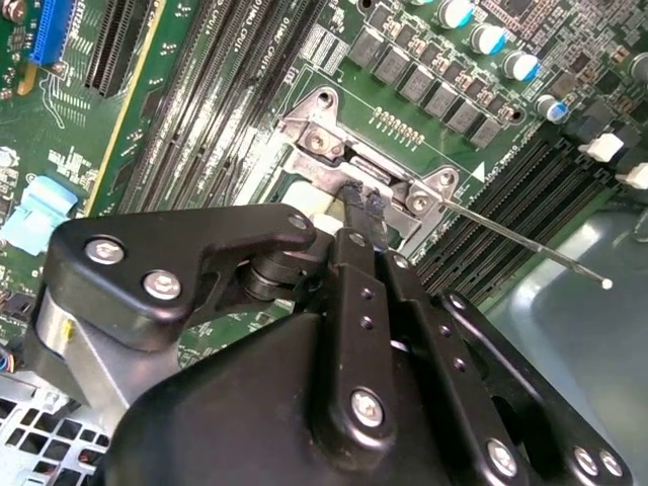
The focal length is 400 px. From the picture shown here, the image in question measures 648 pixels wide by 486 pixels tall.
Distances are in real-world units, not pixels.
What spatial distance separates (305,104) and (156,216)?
76 mm

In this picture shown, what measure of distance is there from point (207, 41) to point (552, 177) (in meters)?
0.135

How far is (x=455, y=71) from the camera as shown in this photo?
13.4 cm

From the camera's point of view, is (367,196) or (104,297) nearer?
(104,297)

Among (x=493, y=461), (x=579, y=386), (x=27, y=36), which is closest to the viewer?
(x=493, y=461)

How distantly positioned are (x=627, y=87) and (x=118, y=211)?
0.632ft

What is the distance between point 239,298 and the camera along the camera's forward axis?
10.6 cm

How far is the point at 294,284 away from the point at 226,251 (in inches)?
1.09

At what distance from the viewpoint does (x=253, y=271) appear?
10.8 centimetres

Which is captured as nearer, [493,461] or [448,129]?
[493,461]

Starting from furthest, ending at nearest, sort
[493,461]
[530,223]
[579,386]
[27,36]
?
[530,223] → [579,386] → [27,36] → [493,461]

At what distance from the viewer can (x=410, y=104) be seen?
0.141 metres

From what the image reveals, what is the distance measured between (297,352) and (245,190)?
95 mm

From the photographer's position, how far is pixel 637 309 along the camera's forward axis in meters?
0.137

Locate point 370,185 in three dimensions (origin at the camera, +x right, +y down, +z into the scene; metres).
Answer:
(0.018, -0.021, 0.153)

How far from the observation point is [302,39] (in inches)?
5.10

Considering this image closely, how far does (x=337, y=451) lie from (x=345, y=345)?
1.9 centimetres

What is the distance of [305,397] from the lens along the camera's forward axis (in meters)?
0.067

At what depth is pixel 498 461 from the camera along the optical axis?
0.064 meters

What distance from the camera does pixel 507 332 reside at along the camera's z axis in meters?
0.178

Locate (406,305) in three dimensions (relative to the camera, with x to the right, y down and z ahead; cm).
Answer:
(2.1, 1.6, 10.2)

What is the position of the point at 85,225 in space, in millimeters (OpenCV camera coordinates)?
(-43, -3, 73)
